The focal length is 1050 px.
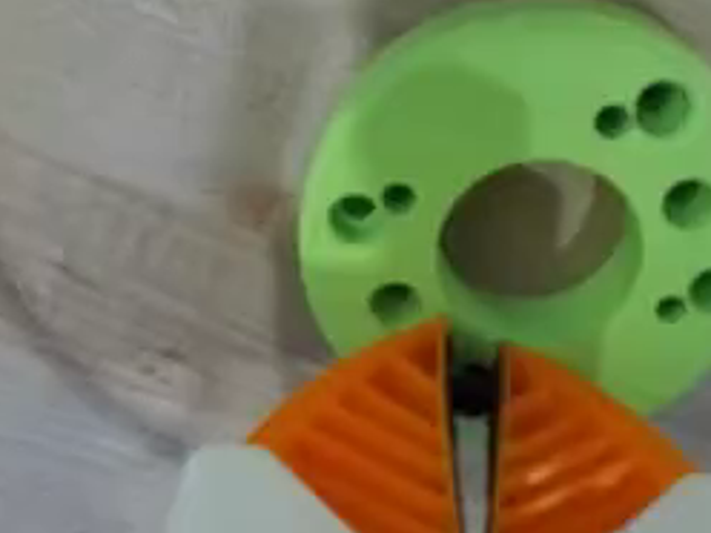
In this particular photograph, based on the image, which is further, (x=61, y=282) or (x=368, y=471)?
(x=61, y=282)

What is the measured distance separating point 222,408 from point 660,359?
9.7cm

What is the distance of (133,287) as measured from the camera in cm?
22.5

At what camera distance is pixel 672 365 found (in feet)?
0.67

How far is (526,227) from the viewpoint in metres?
0.21

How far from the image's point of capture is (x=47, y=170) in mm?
214

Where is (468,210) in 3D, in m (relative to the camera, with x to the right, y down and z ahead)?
(0.023, -0.011, 0.210)

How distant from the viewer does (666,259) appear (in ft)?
0.63

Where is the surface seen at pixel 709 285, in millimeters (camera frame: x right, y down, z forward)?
(69, 4, 200)

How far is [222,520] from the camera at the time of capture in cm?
15.1

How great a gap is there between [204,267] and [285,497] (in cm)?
7.8

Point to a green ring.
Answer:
[534,196]

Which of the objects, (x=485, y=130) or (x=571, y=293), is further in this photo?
(x=571, y=293)

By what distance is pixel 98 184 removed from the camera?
21.5cm

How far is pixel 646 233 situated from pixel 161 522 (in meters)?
0.13

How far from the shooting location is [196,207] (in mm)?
216

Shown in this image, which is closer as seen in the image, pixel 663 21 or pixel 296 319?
pixel 663 21
